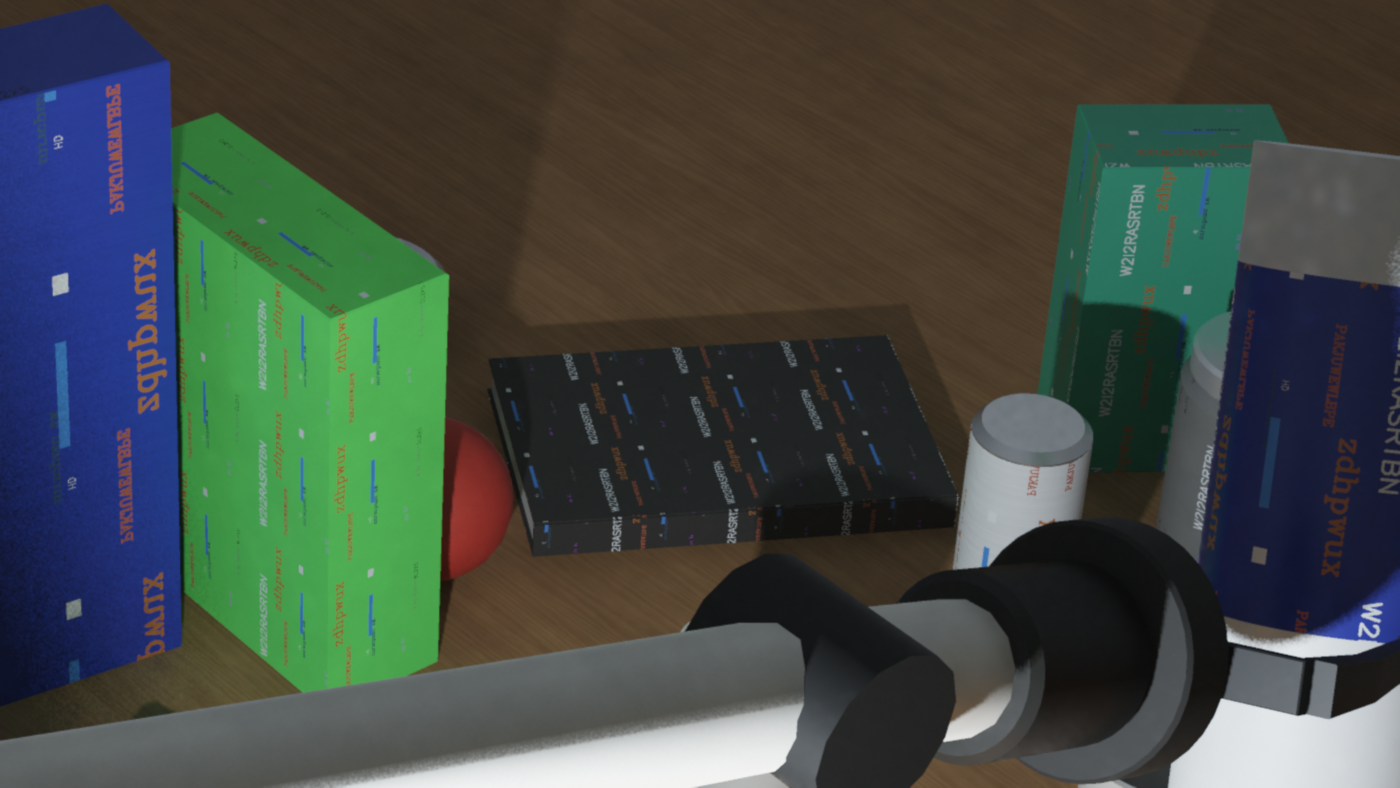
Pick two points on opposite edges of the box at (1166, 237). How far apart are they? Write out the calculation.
True size ≈ 18.4 cm
Edges: (1134, 471), (1185, 104)
Size in the image = √((1185 - 1134)² + (471 - 104)²) = 371 px
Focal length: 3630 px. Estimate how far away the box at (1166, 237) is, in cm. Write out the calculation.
Distance = focal length · true size / size in the image = 3630 · 18.4 / 371 = 180.0 cm
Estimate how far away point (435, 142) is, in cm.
200.7
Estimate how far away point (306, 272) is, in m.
1.504
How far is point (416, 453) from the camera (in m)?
1.549
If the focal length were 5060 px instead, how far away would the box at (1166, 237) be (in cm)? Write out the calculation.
Distance = focal length · true size / size in the image = 5060 · 18.4 / 371 = 251.0 cm
